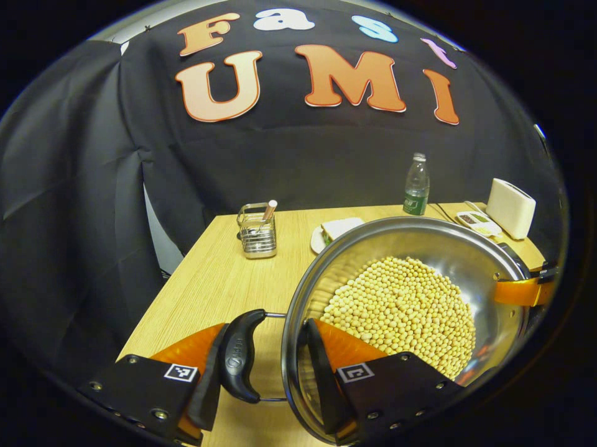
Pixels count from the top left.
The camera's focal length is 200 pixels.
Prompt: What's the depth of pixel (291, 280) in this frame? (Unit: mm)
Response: 309mm

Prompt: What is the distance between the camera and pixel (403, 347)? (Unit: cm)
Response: 12.0cm

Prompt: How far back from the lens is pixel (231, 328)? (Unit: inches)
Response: 4.0in

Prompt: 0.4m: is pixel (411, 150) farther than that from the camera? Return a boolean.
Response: true

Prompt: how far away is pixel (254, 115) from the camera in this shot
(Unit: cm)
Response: 53.3cm

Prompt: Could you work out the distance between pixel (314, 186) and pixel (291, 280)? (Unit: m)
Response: 0.394m

